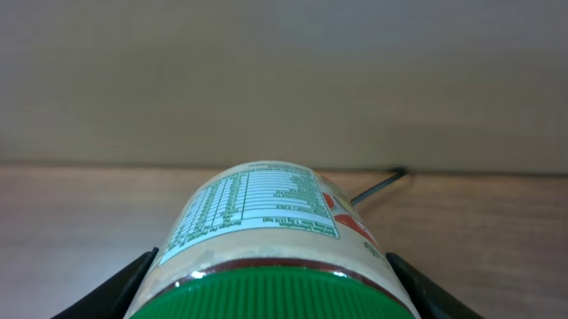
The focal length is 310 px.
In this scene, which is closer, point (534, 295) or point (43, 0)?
point (43, 0)

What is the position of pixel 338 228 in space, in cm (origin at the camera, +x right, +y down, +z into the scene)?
(1.3, 1.7, 7.6)

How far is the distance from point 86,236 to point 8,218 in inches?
4.60

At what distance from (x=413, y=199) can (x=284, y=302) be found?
0.947 ft

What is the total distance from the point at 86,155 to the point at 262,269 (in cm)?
41.7

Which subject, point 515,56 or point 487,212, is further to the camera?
point 487,212

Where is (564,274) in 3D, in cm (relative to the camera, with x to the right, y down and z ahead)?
(23.3, 9.6, 26.6)

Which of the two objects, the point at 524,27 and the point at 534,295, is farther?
the point at 534,295

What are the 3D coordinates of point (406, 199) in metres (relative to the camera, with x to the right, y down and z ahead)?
(0.122, 0.040, 0.314)

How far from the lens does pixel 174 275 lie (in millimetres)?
64

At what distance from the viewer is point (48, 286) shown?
0.311 m

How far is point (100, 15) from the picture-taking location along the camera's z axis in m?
0.218

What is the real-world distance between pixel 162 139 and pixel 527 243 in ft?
1.242

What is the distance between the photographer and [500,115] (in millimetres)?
249

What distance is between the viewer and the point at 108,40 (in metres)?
0.238

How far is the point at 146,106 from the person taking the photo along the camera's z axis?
0.308 m

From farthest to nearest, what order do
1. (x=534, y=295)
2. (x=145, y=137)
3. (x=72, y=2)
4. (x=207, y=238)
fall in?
(x=145, y=137), (x=534, y=295), (x=72, y=2), (x=207, y=238)

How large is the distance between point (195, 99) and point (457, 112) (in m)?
0.227

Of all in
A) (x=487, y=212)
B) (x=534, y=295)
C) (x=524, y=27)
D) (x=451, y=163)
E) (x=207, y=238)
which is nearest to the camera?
(x=207, y=238)

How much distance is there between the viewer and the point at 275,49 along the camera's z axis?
22.3cm

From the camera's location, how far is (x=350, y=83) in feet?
0.796

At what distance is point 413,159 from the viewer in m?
0.320

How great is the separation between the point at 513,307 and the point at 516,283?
0.066 feet
